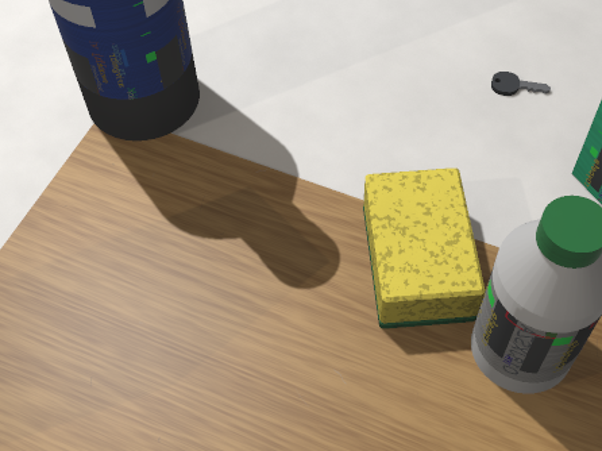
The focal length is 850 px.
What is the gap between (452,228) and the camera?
475mm

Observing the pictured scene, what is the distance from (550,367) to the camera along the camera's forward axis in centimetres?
42.8

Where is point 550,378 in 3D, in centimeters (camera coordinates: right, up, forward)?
(13.0, -8.0, 44.2)

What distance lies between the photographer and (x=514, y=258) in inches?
15.42

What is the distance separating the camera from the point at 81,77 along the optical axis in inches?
20.72

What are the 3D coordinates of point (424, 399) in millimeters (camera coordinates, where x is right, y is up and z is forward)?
(67, -94, 456)

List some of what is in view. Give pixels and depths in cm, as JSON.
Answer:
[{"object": "bottle", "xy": [545, 296], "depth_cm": 38.2}, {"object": "key", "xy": [513, 84], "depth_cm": 57.8}, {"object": "sponge", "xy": [421, 249], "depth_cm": 46.8}]

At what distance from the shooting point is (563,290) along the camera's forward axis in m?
0.378

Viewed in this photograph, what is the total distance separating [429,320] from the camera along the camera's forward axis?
0.476 meters

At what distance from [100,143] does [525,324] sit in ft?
0.996

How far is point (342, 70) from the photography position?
0.594 m

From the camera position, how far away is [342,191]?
1.763ft
